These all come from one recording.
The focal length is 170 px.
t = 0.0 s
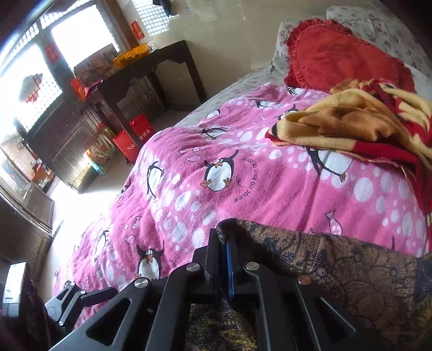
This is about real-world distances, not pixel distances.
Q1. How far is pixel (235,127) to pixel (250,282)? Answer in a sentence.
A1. The Euclidean distance from pixel (235,127) to pixel (250,282) measures 10.2in.

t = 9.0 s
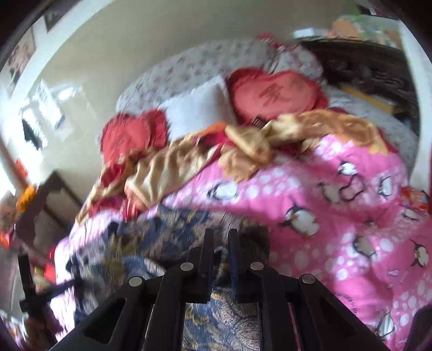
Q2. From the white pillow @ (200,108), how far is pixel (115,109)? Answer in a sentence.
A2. The distance of the white pillow @ (200,108) from pixel (115,109) is about 20.8in.

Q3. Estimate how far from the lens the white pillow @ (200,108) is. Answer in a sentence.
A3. The white pillow @ (200,108) sits 23.3in from the camera.

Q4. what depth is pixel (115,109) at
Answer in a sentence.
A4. Pixel (115,109) is at a depth of 28.2in.

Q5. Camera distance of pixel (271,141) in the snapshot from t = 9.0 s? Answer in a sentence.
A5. Pixel (271,141) in the snapshot from t = 9.0 s appears at a camera distance of 13.1in.

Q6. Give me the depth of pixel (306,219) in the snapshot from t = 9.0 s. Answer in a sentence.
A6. The camera is separated from pixel (306,219) in the snapshot from t = 9.0 s by 7.2in.

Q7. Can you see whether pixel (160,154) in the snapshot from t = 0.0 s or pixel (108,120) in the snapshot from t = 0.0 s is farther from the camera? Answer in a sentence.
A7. Of the pair pixel (160,154) in the snapshot from t = 0.0 s and pixel (108,120) in the snapshot from t = 0.0 s, the one farther out is pixel (108,120) in the snapshot from t = 0.0 s.

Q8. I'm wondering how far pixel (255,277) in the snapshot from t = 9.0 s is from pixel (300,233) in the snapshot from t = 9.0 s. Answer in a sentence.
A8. The segment joining pixel (300,233) in the snapshot from t = 9.0 s and pixel (255,277) in the snapshot from t = 9.0 s has a length of 5.3in.

